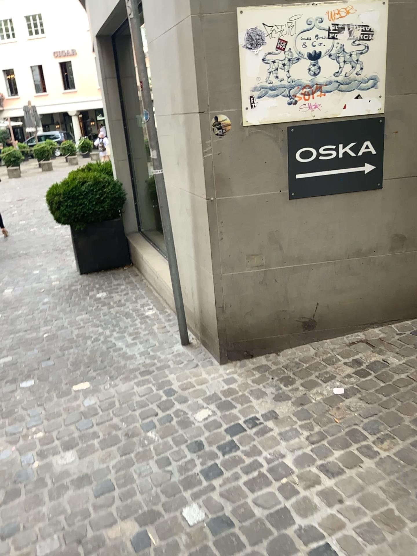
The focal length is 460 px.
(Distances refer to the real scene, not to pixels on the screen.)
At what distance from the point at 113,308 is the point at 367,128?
8.84 feet

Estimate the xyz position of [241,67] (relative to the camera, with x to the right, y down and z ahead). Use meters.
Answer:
(0.18, -1.08, 2.43)

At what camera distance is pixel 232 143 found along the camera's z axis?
100 inches

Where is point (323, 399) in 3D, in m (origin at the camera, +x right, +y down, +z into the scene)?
(0.60, 0.67, 2.41)

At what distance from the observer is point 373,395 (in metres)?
2.37

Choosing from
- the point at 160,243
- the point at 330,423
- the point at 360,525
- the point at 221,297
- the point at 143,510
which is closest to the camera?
the point at 360,525

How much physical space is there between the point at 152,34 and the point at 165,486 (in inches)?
99.0

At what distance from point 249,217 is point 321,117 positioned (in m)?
0.67

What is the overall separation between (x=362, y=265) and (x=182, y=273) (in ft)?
4.04

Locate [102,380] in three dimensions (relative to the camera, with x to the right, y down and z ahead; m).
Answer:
(-0.69, 0.70, 3.00)

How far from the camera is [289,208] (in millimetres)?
2711

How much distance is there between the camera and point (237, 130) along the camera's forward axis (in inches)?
99.6

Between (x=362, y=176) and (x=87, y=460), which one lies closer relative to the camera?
(x=87, y=460)

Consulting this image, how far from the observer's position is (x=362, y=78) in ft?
8.27

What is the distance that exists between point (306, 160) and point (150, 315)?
201 centimetres

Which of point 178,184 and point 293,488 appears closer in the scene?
point 293,488

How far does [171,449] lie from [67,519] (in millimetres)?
538

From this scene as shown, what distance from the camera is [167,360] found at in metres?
3.14

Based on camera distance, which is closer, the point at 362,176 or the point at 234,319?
the point at 362,176

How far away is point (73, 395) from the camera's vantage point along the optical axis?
287 centimetres

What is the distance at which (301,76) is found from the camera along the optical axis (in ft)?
8.13

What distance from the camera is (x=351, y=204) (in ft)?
9.04

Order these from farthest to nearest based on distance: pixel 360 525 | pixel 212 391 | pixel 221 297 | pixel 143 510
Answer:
pixel 221 297
pixel 212 391
pixel 143 510
pixel 360 525
